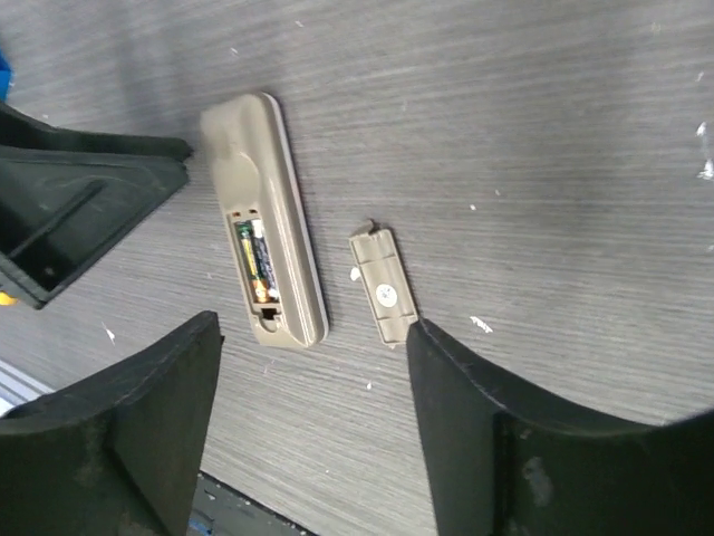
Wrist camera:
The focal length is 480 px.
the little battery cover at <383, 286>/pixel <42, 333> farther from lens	pixel <42, 333>
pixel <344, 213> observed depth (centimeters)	24
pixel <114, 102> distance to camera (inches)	12
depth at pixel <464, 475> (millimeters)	92
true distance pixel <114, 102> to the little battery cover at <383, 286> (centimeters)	23
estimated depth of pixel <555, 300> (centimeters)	19
